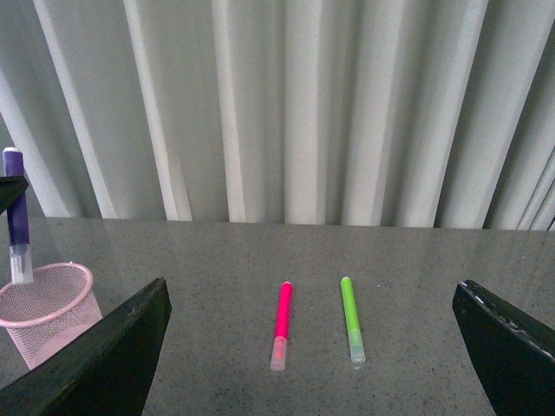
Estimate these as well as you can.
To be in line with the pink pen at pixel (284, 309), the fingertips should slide 1 mm to the left.
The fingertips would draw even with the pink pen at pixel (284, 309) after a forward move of 243 mm.
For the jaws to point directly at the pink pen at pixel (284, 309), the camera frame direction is down.
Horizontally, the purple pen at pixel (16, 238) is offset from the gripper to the left.
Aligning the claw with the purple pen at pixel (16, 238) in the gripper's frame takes 214 mm to the left and 83 mm down.
